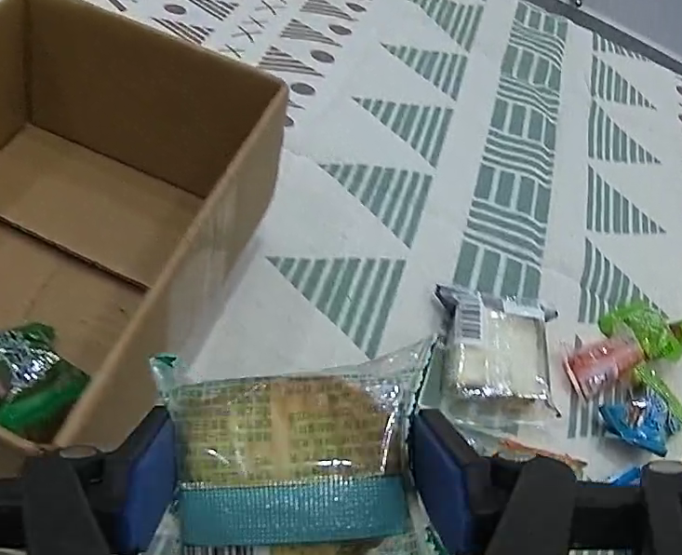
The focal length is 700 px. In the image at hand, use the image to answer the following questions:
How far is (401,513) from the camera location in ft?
0.433

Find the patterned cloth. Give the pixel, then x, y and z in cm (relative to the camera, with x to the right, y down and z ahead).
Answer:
[492, 121], at (11.4, -11.6, 50.1)

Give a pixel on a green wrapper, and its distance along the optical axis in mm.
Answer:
(22, 373), 246 mm

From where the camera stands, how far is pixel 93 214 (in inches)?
13.38

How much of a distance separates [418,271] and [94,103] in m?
0.201

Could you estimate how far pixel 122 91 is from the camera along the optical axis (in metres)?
0.329

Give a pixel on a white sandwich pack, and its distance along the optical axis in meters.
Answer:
(497, 359), 0.342 meters

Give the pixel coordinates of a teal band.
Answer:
(293,512)

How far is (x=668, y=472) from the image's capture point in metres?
0.094

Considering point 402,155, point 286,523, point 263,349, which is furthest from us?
point 402,155

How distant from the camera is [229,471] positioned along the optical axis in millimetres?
132

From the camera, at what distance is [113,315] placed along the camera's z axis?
12.35 inches

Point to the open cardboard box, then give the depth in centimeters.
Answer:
(213, 214), 25.2 centimeters

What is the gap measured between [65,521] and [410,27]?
0.538 meters

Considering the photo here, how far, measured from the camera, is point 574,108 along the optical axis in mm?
538

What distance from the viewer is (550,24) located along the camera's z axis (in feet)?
2.002

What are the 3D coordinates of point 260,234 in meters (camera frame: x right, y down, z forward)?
(-0.044, -0.024, 0.375)

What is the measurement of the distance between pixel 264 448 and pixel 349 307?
0.751 ft

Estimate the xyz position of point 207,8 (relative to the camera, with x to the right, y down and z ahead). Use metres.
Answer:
(-0.103, -0.209, 0.504)

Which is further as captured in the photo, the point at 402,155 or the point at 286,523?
the point at 402,155

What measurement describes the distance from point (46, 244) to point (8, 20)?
0.115m

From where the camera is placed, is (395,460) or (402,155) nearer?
(395,460)
